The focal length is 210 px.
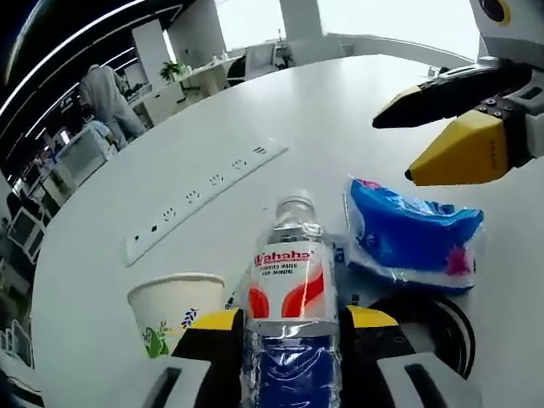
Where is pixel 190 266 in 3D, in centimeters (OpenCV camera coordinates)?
(-8.7, 6.5, 20.6)

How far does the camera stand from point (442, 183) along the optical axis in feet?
0.213

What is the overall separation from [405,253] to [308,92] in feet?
1.707

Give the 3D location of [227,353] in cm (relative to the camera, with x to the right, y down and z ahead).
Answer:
(-1.8, 5.7, 6.6)

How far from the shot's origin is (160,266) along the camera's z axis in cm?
21.5

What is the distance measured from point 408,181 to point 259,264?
8.48 inches

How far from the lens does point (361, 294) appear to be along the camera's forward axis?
0.466ft

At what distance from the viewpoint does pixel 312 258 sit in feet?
0.379

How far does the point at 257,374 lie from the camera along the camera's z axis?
7.8 cm

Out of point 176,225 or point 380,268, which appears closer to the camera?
point 380,268

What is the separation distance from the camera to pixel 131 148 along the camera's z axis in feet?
1.914

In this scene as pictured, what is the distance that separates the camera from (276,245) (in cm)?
12.6

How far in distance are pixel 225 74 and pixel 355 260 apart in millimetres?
3254

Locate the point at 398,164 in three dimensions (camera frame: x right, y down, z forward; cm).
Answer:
(17.1, -5.8, 25.0)

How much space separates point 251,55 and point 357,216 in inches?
87.49

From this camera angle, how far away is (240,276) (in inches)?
7.36

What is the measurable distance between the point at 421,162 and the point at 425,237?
10.0 centimetres

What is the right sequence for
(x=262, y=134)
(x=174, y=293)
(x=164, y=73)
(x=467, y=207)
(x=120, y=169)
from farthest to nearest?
(x=164, y=73) > (x=120, y=169) > (x=262, y=134) > (x=467, y=207) > (x=174, y=293)

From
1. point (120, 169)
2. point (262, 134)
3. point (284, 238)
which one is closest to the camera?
point (284, 238)

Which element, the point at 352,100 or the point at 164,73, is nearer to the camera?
the point at 352,100

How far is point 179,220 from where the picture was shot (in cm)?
26.1

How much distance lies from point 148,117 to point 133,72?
9.744 feet

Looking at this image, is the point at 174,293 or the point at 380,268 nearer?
the point at 174,293
